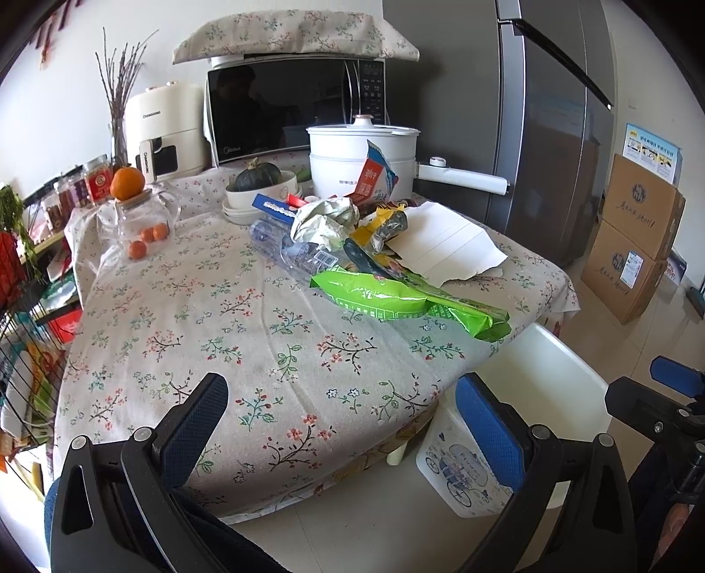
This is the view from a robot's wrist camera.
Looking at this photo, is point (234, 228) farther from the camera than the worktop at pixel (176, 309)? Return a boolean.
true

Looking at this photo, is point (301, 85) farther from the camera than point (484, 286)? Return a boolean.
true

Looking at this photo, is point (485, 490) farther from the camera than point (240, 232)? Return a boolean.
false

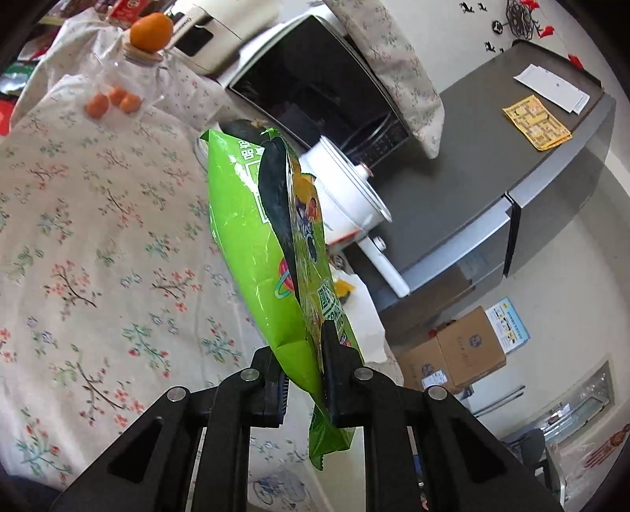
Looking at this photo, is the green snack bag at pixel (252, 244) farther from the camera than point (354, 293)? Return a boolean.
false

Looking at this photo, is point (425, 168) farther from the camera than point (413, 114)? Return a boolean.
true

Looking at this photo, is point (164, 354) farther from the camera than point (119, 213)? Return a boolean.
false

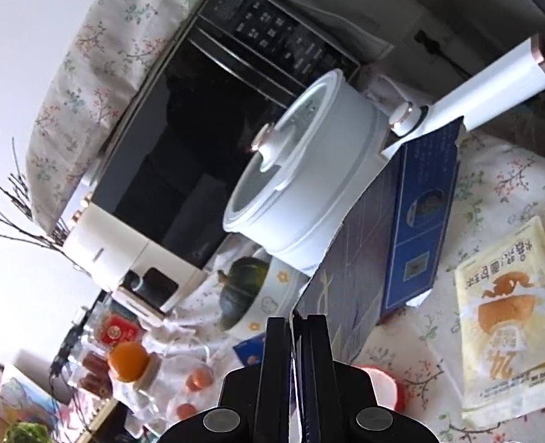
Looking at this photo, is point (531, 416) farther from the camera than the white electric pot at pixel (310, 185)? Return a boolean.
false

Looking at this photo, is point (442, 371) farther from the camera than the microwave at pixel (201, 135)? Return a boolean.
false

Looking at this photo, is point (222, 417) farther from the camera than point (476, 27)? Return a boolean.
false

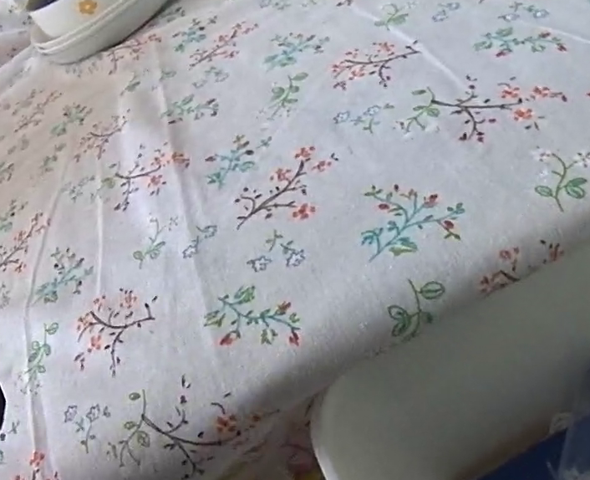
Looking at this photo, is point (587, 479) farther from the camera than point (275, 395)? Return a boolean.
true

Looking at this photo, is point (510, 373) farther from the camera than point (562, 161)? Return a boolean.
true

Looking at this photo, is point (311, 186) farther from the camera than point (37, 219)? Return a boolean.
false

